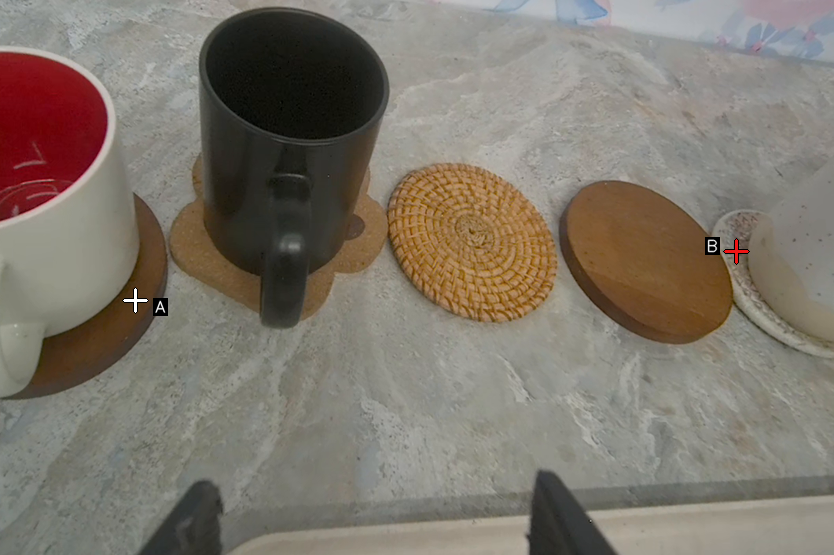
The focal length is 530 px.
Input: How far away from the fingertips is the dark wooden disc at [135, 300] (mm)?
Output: 185
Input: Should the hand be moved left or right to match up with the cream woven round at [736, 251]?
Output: right
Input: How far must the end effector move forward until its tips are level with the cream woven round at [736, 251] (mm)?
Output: 243
